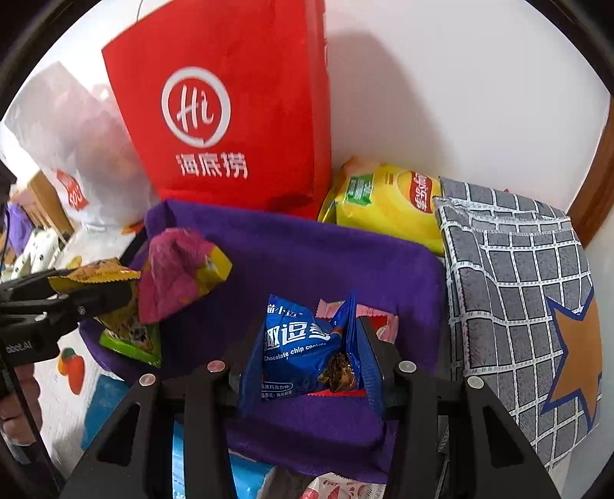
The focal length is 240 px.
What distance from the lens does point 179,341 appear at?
192 millimetres

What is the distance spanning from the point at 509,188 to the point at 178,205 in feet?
1.577

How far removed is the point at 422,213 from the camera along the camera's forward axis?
0.770ft

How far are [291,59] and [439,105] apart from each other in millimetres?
204

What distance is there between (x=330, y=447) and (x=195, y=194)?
29.5 cm

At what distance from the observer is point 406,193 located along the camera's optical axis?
0.242 metres

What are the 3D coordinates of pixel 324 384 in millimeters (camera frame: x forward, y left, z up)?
(100, -6, -57)

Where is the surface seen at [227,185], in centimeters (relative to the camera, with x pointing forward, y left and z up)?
(23.1, 8.9, 8.0)

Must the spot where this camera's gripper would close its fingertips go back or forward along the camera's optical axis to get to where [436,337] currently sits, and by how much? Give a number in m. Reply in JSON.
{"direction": "forward", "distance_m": 0.026}

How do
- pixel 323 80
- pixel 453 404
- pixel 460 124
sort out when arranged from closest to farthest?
1. pixel 453 404
2. pixel 323 80
3. pixel 460 124

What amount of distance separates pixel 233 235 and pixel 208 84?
0.166 metres

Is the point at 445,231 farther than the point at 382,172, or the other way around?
the point at 382,172

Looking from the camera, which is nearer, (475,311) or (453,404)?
(453,404)

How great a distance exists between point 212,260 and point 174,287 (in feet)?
0.137

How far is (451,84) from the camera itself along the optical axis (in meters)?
0.185

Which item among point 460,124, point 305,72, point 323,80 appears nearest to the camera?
point 305,72

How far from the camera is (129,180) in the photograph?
247 mm

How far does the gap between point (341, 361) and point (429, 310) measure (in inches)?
4.19

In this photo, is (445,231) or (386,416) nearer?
(386,416)

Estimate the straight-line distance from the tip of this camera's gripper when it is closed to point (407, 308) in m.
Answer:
0.099

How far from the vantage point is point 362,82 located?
217 millimetres

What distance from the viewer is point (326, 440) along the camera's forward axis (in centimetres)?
14.2

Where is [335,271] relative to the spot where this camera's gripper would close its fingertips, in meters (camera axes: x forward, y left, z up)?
(0.100, -0.022, 0.026)

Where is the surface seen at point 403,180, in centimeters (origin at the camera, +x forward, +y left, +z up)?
(25.1, -10.7, 9.4)

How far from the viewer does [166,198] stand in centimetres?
26.9

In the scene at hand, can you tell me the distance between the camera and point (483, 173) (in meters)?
0.261

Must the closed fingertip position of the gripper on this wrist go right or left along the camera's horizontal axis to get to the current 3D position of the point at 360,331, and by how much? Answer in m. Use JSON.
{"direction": "right", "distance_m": 0.021}
